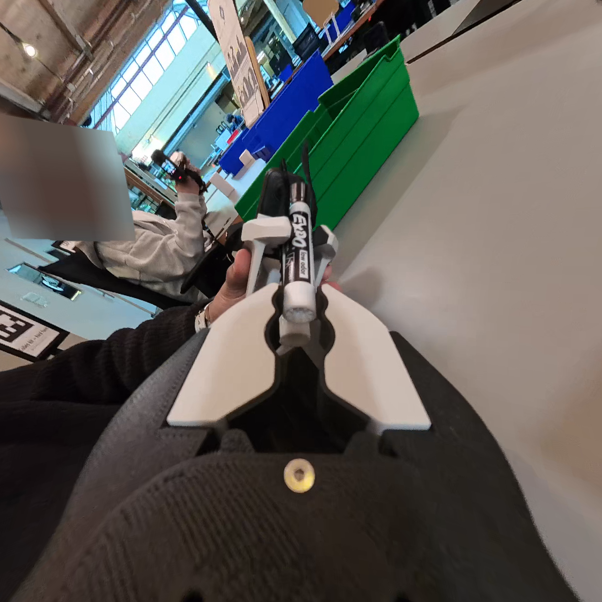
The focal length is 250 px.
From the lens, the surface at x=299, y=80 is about 715 mm away.
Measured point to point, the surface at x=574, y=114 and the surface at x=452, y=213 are 113 mm apart.
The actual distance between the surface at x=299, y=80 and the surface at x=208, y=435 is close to 928 mm.
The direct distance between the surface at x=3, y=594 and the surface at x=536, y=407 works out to 370 mm.
